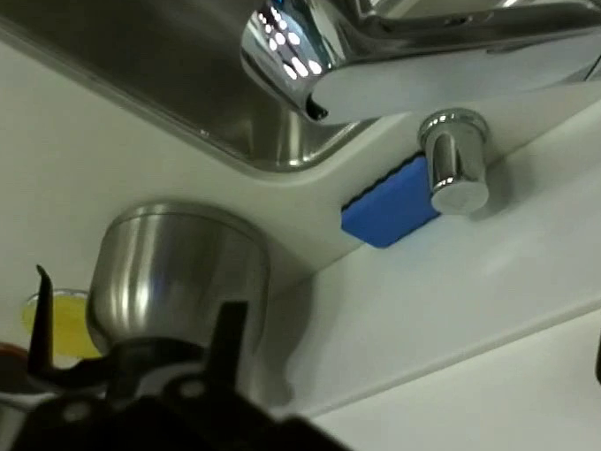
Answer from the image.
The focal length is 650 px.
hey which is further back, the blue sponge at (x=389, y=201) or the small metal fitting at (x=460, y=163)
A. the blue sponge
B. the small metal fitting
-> A
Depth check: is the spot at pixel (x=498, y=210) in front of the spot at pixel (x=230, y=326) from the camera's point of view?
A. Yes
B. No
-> B
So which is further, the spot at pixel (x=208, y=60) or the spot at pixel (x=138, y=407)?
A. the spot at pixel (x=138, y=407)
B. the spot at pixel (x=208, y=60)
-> B
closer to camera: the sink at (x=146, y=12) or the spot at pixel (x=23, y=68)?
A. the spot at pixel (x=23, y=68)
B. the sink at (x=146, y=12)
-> A
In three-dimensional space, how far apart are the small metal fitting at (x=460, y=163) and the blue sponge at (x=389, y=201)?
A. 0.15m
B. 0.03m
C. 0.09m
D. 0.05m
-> C
